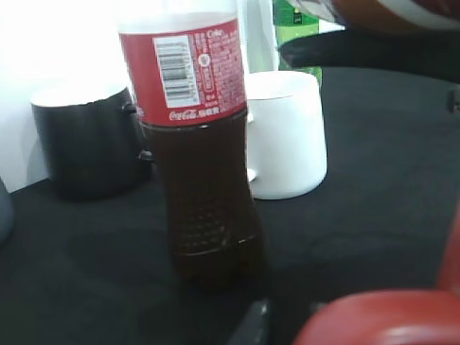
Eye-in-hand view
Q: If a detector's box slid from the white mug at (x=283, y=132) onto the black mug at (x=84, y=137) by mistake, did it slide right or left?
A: left
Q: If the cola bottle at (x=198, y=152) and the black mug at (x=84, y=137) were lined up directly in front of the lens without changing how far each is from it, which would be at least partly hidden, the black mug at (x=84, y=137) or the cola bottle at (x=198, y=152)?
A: the black mug
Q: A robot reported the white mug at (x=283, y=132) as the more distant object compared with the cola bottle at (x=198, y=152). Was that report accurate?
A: yes
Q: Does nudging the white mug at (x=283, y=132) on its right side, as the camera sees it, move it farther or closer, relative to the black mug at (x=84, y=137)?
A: closer
